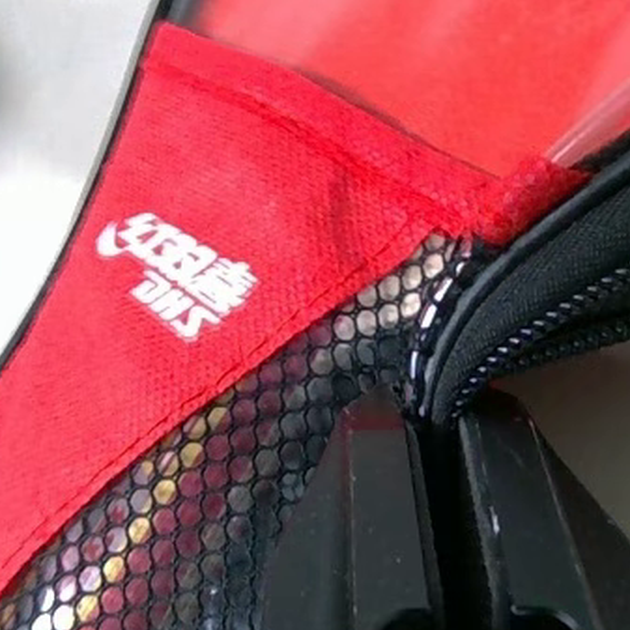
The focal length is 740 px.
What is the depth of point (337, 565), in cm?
6.4
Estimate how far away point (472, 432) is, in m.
0.078
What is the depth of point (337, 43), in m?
0.126
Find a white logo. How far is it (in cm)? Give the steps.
Pixel: (193, 285)
Endpoints: (142, 302), (195, 240)
Apparent size = √((195 − 142)² + (302 − 240)²) = 82 px
Real size ≈ 1.4 cm
Distance from the camera = focal length × real size / apparent size = 740 × 1.4 / 82 = 12.6 cm
